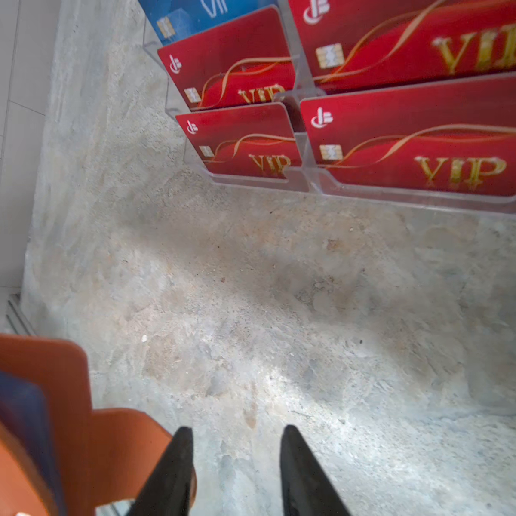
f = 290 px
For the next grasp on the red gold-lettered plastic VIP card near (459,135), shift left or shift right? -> right
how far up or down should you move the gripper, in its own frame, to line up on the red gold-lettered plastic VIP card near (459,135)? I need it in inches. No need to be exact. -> up 3
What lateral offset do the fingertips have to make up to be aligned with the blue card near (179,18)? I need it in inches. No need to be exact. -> left 1
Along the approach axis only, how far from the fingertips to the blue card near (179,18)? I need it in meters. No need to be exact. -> 0.14
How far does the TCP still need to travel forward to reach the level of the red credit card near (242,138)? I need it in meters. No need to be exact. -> 0.13
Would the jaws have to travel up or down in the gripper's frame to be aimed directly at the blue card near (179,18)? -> up
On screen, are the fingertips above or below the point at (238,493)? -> above
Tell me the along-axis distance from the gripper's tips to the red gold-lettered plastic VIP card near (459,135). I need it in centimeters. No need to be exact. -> 5
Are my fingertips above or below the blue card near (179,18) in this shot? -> below
